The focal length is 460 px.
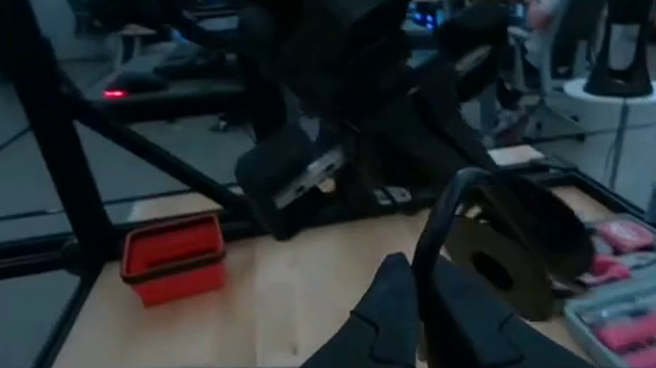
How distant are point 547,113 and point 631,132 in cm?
65.5

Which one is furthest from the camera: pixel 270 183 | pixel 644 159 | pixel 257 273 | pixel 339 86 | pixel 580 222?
pixel 644 159

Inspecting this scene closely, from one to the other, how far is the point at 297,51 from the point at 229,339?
1.120 feet

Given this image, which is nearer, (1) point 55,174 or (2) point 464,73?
(2) point 464,73

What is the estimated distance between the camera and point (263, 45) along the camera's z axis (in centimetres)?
29.3

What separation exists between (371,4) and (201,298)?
17.73 inches

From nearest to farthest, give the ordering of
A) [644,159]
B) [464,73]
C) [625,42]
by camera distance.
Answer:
[464,73] → [625,42] → [644,159]

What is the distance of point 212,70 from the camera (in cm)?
108.8

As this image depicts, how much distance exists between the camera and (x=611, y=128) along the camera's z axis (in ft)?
10.43

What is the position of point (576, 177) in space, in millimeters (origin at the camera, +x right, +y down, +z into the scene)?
(415, -11, 718)

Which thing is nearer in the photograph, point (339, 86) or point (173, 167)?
point (339, 86)

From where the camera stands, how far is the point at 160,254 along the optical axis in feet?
2.06

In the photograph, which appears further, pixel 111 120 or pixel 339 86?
pixel 111 120

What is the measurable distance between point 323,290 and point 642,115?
12.524 feet

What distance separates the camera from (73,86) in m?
0.60

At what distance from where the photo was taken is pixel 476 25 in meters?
0.26

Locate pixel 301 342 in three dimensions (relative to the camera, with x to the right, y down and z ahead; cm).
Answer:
(-2.7, 16.6, 47.8)

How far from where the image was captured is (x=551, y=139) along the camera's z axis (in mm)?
3082

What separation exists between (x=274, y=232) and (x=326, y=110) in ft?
0.24

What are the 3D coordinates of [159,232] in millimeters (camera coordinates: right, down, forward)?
(-225, 66, 638)

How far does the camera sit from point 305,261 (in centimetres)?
61.2

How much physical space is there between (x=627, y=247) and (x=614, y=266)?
0.05 meters

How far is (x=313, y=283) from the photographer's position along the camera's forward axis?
567 millimetres
